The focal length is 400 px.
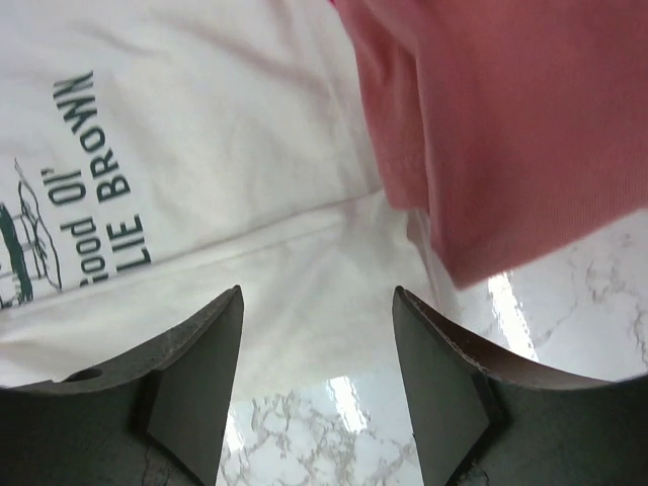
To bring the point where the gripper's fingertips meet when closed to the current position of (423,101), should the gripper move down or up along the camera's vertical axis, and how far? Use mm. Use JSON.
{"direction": "up", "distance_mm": 65}

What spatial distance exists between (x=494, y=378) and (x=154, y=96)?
26.2 centimetres

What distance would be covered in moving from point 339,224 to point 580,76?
0.141 m

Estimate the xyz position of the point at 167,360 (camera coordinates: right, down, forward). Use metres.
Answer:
(-0.033, 0.025, 0.083)

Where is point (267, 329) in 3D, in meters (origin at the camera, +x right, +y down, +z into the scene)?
(-0.035, 0.055, 0.252)

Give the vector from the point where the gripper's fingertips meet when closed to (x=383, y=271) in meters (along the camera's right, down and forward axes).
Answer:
(0.037, -0.005, 0.078)

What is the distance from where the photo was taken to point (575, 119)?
112 millimetres

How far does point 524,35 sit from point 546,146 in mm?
32

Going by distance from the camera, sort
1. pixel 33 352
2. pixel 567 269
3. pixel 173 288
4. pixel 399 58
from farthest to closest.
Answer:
pixel 33 352
pixel 173 288
pixel 567 269
pixel 399 58

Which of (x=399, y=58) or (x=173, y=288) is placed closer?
(x=399, y=58)

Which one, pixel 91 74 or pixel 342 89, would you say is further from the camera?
pixel 91 74

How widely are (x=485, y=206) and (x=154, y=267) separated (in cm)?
22.3

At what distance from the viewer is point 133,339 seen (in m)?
0.282

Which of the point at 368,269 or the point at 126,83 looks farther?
the point at 126,83

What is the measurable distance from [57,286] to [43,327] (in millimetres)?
39

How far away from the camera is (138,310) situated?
27.8 cm

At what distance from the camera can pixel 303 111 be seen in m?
0.230

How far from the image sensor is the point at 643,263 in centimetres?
19.2

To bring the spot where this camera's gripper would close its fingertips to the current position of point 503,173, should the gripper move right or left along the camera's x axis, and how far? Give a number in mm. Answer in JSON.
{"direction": "right", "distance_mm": 57}

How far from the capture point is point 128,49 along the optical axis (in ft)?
0.846

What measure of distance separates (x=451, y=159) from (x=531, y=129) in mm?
24

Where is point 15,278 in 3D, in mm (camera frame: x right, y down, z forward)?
(-241, 28, 308)

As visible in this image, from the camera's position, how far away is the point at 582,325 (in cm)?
20.2

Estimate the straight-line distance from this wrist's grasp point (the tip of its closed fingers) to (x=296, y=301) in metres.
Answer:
0.098

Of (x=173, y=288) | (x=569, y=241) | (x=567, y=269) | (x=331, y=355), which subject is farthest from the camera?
(x=173, y=288)

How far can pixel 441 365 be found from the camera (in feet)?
0.294

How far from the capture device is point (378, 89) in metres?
0.167
